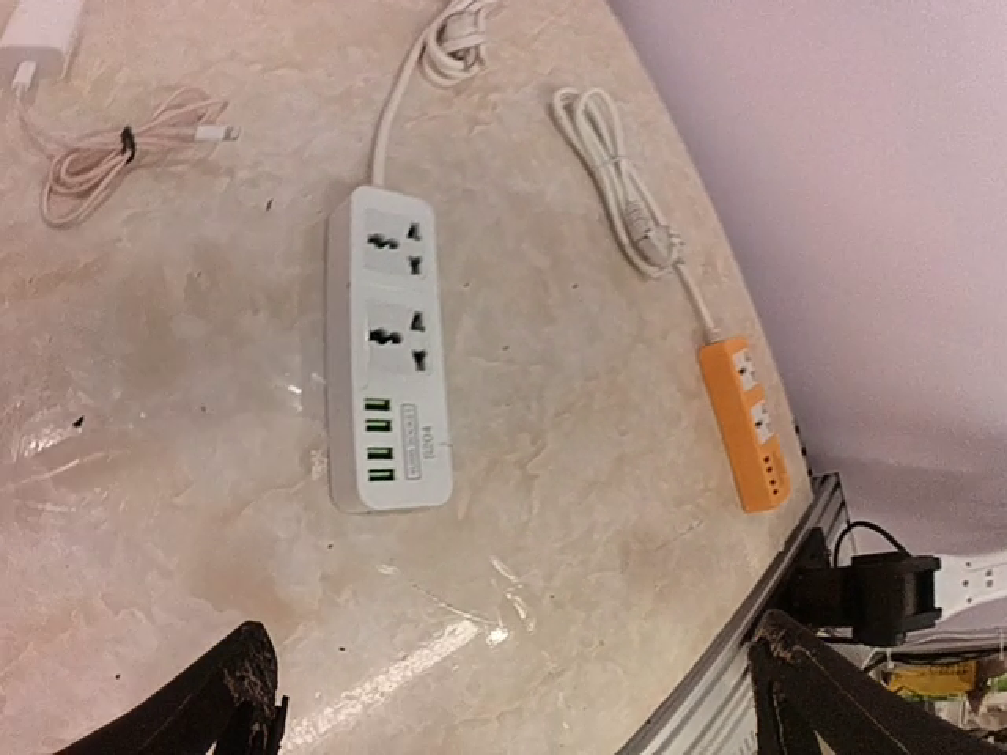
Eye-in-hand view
Jaw opening for the white adapter at (x=389, y=439)? Tell me briefly.
About 5.6 centimeters across.

How far back from the lens is the white adapter at (x=389, y=439)? Answer in a sentence.
It's roughly 24.1 centimeters from the lens.

